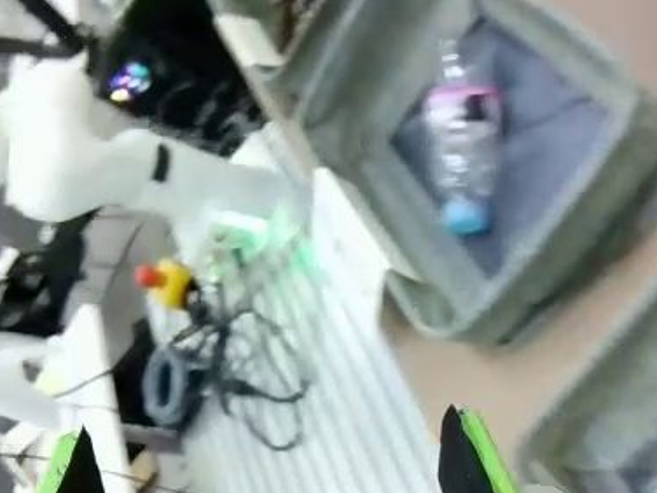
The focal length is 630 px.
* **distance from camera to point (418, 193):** 22.5 in
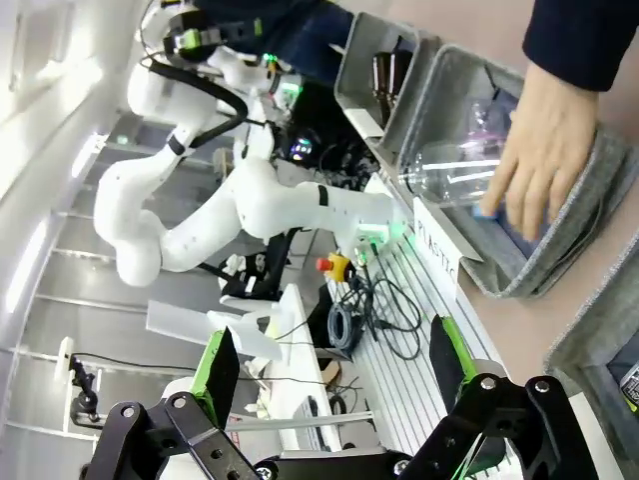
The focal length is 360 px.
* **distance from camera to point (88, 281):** 121.3 in
